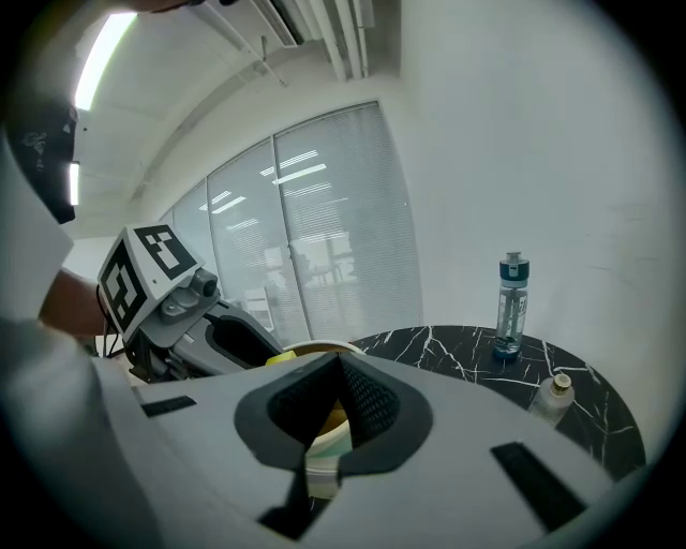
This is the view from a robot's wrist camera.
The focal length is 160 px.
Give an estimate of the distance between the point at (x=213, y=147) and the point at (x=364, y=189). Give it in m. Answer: 2.055
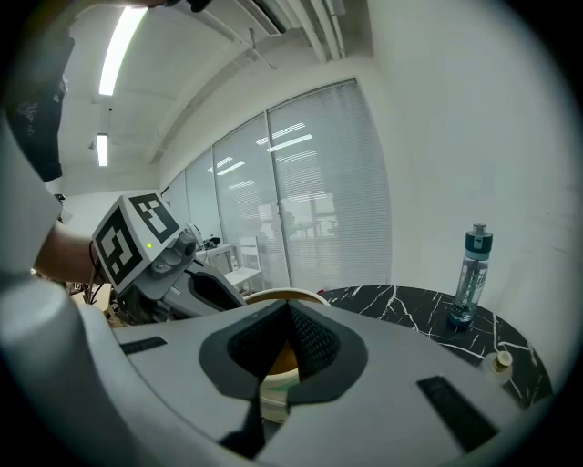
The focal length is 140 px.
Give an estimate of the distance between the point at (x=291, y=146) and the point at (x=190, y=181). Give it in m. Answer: 2.145
